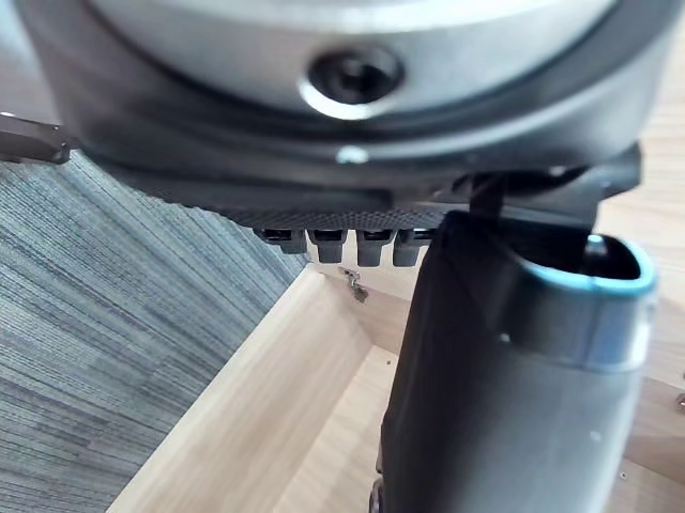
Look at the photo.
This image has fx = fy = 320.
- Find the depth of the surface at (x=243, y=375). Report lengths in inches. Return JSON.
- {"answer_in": 26.6}
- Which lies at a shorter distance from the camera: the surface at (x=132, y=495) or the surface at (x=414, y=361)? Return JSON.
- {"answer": "surface at (x=414, y=361)"}
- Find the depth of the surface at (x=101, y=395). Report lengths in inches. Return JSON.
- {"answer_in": 20.5}
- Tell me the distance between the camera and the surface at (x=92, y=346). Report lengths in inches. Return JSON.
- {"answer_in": 19.4}
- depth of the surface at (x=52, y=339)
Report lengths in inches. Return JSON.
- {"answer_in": 17.8}
